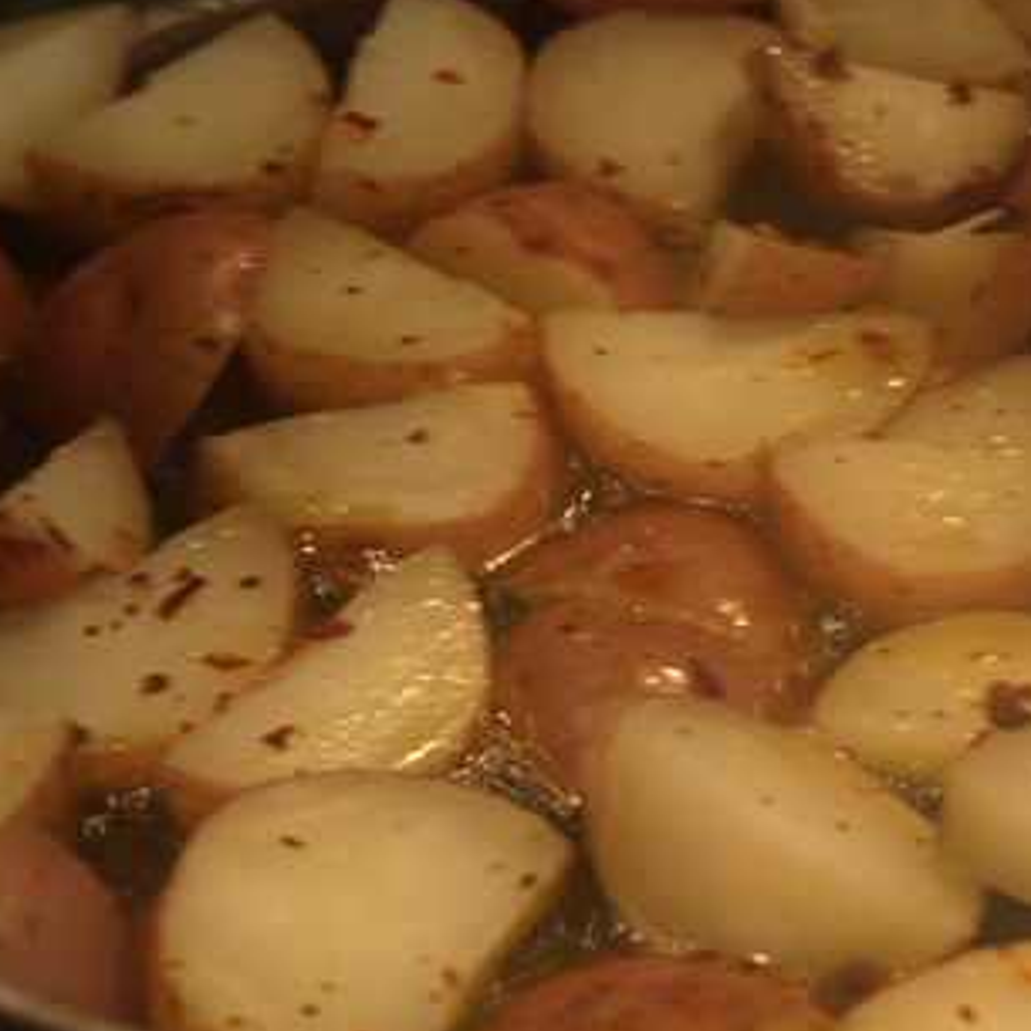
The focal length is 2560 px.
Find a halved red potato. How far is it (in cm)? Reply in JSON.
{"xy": [343, 921], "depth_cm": 30.0}
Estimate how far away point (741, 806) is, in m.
0.302
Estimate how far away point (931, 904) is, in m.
0.303
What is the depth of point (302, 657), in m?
0.336
